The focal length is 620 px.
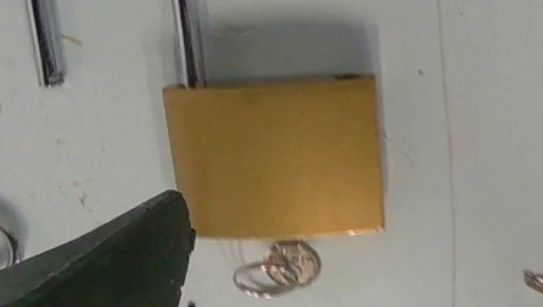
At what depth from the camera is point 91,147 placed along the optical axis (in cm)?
22.3

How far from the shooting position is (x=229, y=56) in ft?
0.670

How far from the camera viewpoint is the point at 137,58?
8.28 inches

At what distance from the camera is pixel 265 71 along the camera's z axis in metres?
0.203

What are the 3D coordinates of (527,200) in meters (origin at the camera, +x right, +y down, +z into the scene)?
(0.087, 0.016, 0.199)

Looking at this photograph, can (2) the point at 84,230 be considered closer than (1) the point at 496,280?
No

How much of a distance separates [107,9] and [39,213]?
7.8 centimetres

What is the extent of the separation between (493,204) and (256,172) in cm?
8.0

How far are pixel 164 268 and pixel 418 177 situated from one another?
100 mm

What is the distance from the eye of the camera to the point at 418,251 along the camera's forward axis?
0.212m

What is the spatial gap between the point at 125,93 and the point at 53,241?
0.063 metres

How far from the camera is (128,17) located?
207mm

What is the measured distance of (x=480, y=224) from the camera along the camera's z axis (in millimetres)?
205

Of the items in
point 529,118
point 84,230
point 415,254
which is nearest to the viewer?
point 529,118

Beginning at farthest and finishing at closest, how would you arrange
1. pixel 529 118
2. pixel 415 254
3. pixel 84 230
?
pixel 84 230
pixel 415 254
pixel 529 118

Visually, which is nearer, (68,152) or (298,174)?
(298,174)

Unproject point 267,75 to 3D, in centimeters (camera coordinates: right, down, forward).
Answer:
(0.0, -2.6, 20.4)

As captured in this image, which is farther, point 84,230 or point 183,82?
point 84,230

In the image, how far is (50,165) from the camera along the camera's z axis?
0.747 ft

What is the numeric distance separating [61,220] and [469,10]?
0.519 feet

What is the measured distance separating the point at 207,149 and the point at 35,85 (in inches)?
2.58

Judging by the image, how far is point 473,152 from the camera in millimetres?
198

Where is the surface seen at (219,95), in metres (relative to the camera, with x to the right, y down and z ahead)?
(-0.015, -0.018, 0.193)
